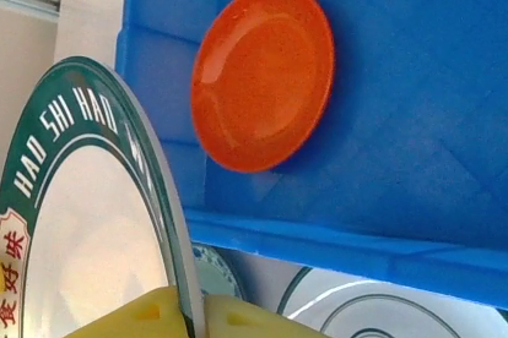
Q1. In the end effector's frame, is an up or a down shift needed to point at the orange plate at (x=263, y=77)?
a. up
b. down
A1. b

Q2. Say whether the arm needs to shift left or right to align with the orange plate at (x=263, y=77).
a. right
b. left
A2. a

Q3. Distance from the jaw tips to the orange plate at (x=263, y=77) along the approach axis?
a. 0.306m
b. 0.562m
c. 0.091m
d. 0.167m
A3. a

